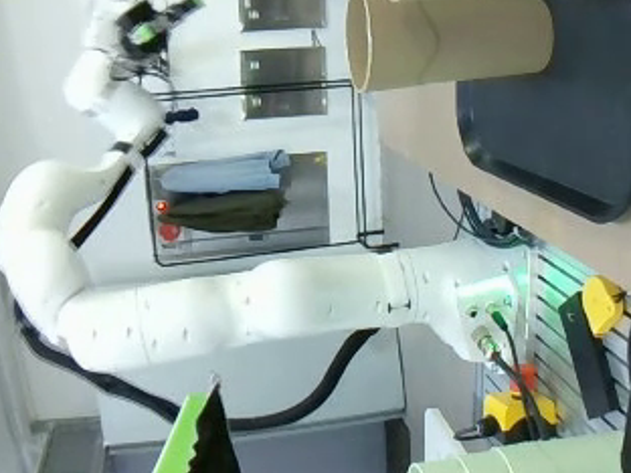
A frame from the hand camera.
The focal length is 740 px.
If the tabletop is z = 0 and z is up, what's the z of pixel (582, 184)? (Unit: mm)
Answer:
0 millimetres
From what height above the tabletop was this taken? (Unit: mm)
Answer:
292 millimetres
